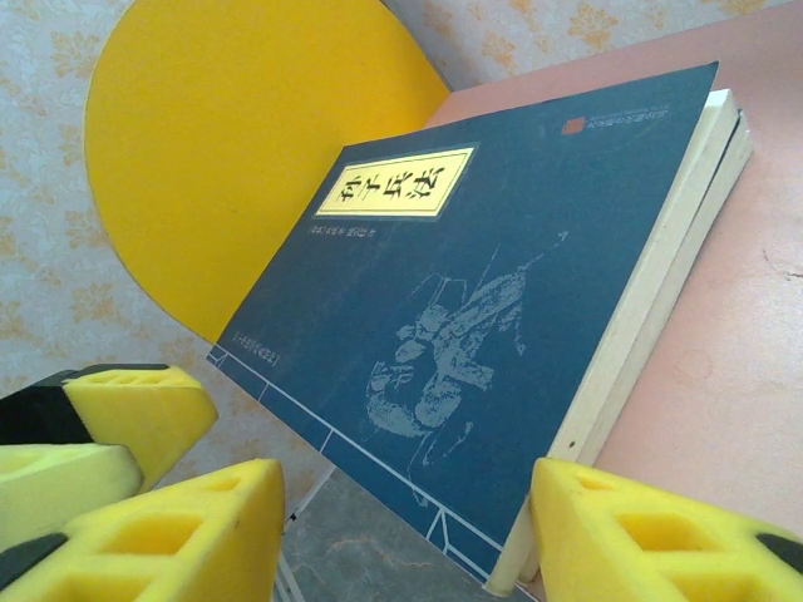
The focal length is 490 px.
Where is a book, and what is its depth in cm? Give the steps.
Pixel: (458, 312)
Edge pixels: (354, 477), (611, 87)
Apparent span = sqrt((611 - 354)^2 + (477 - 87)^2) = 467 px
True span: about 13.0 cm
Depth = focal length * true span / apparent span = 490 * 13.0 / 467 = 13.6 cm
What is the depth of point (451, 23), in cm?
63.8
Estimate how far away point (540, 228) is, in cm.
12.9
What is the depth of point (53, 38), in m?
0.519
